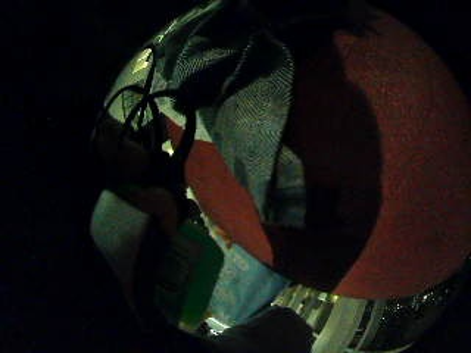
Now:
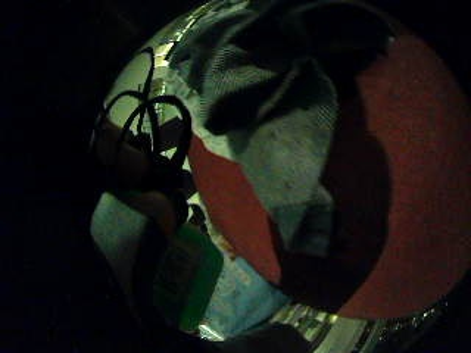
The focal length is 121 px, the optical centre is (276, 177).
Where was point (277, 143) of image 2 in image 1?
[241, 113]
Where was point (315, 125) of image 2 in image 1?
[275, 88]
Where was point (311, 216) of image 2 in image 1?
[281, 185]
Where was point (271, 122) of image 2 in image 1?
[235, 95]
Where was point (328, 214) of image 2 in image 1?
[300, 178]
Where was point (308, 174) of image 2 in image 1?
[270, 137]
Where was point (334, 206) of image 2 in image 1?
[305, 169]
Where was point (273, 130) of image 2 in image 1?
[237, 102]
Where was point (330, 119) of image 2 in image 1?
[288, 80]
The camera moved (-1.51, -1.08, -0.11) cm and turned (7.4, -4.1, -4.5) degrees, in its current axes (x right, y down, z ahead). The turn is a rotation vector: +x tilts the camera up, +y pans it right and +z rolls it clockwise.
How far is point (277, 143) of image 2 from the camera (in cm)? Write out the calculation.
Same point in image 1: (241, 113)
Lens distortion: too large to triangulate
Estimated depth ≈ 7.1 cm
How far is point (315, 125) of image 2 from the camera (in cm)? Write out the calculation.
Same point in image 1: (275, 88)
Lens distortion: too large to triangulate
Estimated depth ≈ 5.9 cm
